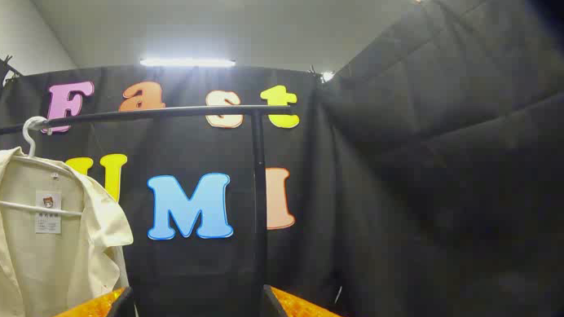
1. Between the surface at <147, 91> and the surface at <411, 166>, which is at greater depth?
surface at <147, 91>
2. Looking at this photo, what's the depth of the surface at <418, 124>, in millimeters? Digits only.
803
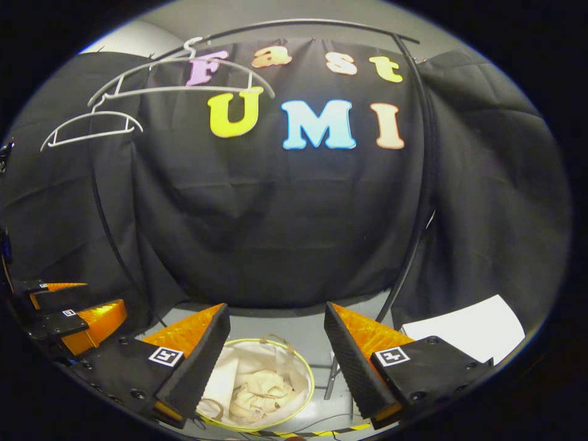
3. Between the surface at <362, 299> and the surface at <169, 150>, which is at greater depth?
surface at <362, 299>
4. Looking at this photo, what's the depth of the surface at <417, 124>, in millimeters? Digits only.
758
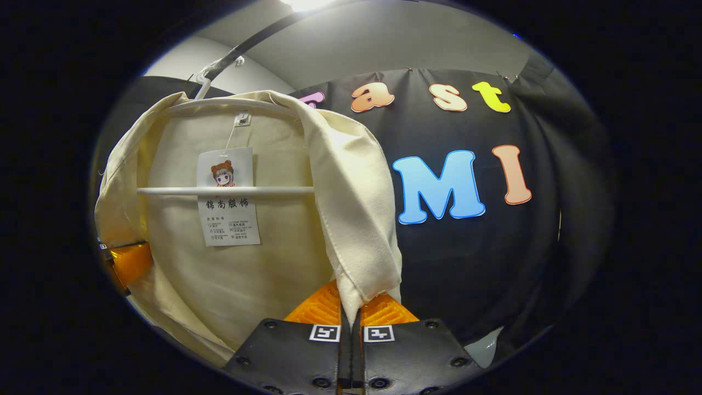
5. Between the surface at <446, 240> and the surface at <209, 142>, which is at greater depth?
surface at <446, 240>
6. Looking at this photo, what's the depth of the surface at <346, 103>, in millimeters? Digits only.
777
